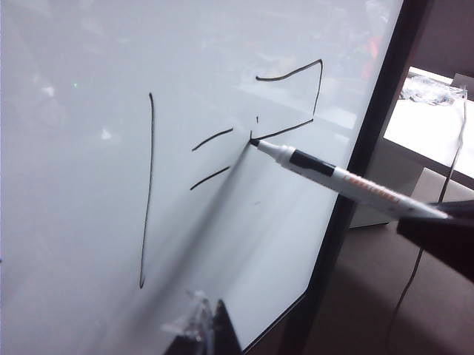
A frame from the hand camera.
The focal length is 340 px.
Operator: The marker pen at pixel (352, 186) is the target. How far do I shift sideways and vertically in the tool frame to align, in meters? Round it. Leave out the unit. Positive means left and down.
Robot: (-0.08, 0.03)
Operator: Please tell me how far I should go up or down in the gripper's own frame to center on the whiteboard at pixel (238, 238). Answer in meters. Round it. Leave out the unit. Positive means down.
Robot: 0.10
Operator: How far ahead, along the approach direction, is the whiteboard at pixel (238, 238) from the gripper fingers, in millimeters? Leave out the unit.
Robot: 158
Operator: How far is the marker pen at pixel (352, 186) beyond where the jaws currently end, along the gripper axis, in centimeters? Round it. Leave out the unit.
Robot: 12
